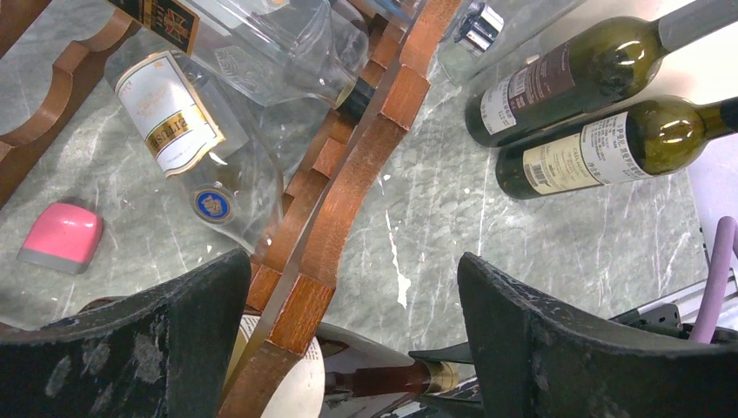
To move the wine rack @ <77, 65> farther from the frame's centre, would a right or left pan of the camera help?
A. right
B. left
A
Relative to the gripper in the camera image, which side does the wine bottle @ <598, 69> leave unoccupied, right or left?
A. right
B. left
B
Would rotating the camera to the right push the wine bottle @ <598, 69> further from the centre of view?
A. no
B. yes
A
